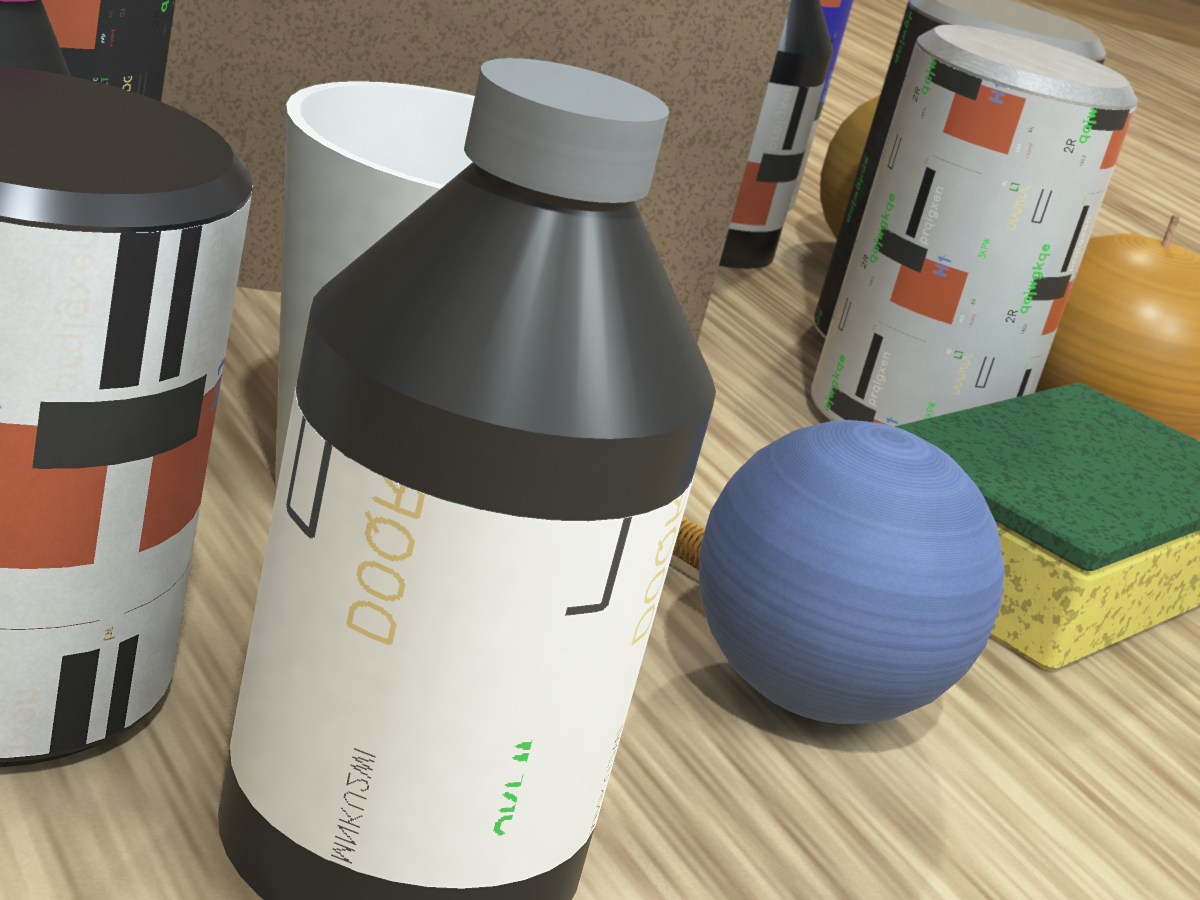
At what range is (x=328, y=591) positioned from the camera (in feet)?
0.99

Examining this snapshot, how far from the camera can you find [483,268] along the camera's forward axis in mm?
288

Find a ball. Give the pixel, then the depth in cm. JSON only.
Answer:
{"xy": [851, 572], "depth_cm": 38.7}

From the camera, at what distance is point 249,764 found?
1.067ft

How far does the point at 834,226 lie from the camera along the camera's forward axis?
2.411 feet

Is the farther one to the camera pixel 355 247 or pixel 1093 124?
pixel 1093 124

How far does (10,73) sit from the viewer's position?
0.35m

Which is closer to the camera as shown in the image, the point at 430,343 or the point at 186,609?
the point at 430,343

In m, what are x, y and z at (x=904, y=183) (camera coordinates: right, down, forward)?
(0.088, -0.077, 0.552)

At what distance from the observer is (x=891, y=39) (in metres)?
1.23

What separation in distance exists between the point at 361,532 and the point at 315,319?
35mm

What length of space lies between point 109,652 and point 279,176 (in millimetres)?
255

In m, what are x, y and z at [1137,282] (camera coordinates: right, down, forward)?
(0.165, -0.051, 0.584)

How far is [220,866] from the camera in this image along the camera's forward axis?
33.2 centimetres

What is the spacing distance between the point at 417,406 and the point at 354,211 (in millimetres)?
136

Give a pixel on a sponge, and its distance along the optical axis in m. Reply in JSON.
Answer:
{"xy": [1080, 516], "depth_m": 0.475}

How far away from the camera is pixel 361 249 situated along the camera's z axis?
1.354 feet

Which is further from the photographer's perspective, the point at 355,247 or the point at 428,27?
the point at 428,27

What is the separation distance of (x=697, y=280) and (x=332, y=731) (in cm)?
33.0
